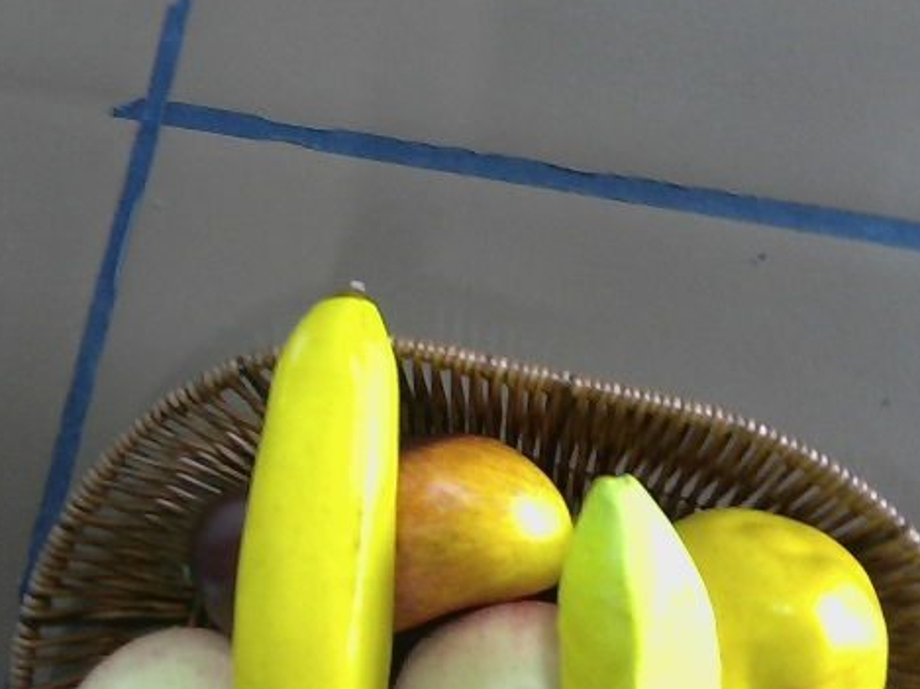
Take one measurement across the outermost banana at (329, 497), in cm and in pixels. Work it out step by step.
True span ≈ 3.9 cm
Edge pixels: (249, 495), (394, 499)
Span in the image = sqrt((394 - 249)^2 + (499 - 495)^2) = 145 px
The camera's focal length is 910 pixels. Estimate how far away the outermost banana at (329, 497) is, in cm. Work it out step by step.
Depth = focal length * true span / span in the image = 910 * 3.9 / 145 = 24.5 cm
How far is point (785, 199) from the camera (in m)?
0.330
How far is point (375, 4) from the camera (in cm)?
36.2
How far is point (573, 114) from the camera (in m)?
0.345
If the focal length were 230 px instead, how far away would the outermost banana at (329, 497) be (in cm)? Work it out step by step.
Depth = focal length * true span / span in the image = 230 * 3.9 / 145 = 6.2 cm
